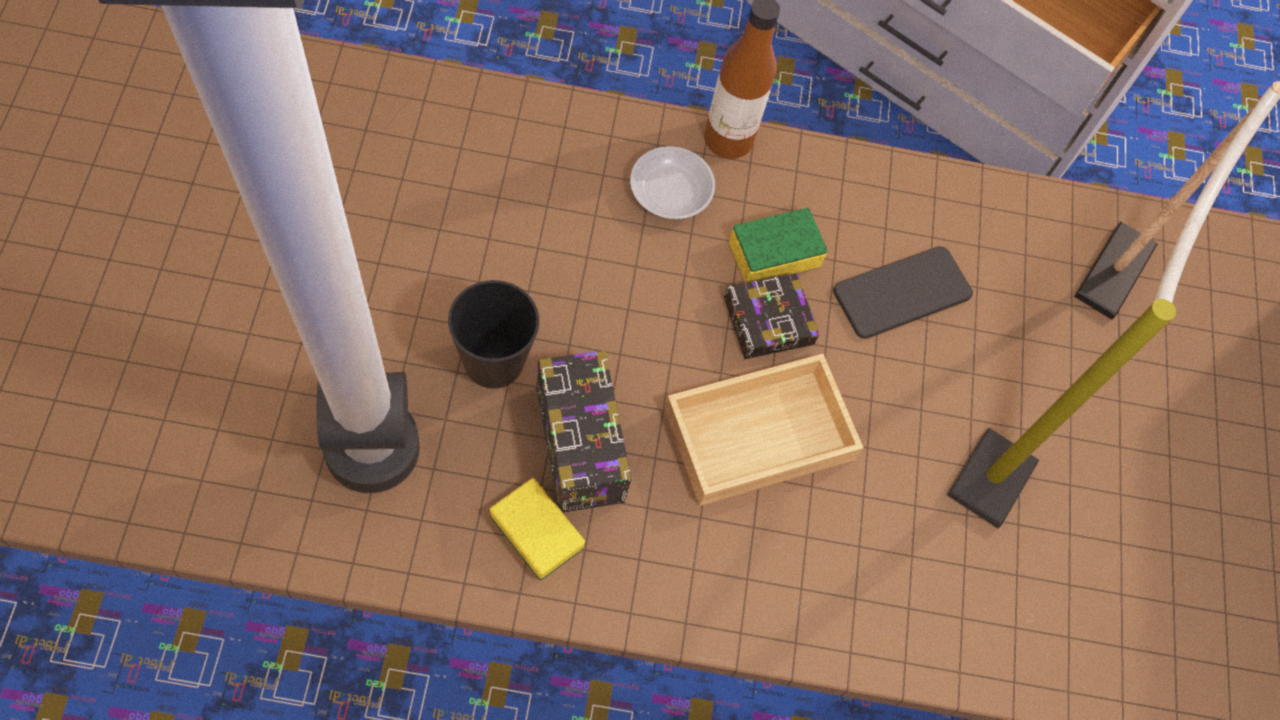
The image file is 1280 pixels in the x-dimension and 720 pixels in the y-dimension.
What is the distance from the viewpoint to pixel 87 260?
1387 millimetres

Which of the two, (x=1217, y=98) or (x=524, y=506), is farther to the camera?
(x=1217, y=98)

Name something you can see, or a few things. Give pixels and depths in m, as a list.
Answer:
- cup [493, 331]: 1.388 m
- bowl [672, 182]: 1.501 m

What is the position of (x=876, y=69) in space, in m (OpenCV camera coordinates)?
(0.481, -0.591, 2.635)

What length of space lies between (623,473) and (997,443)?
16.47 inches

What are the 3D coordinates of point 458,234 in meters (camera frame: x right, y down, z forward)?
(-0.203, -0.140, 1.447)

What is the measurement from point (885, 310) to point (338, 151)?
64.6cm

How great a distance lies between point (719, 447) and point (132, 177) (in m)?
0.714

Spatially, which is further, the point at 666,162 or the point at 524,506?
the point at 666,162

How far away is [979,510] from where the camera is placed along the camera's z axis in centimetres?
135.5

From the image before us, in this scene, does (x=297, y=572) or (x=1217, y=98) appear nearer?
(x=297, y=572)

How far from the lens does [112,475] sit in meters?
1.290

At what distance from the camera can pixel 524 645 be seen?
2.134 metres

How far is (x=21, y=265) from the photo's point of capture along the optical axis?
4.515ft

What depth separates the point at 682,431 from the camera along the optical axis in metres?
1.334

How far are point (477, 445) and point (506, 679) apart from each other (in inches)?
34.61

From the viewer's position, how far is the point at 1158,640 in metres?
1.329

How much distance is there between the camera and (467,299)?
1320 millimetres
